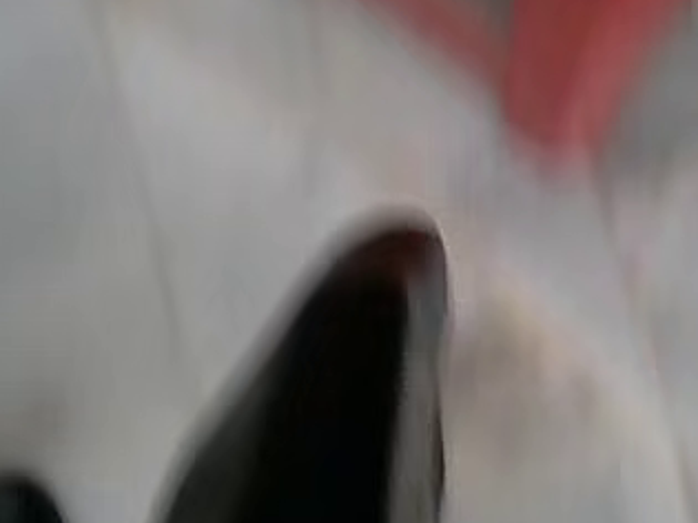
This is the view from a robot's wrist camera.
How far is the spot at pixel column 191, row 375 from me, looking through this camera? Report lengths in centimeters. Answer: Roughly 67.3 centimeters
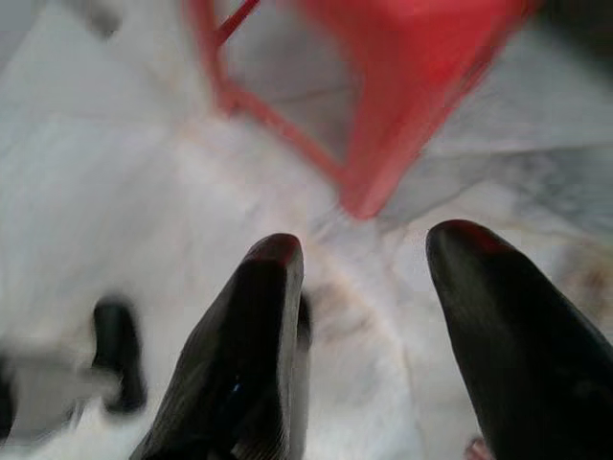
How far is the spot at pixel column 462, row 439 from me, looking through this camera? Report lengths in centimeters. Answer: Roughly 62.5 centimeters
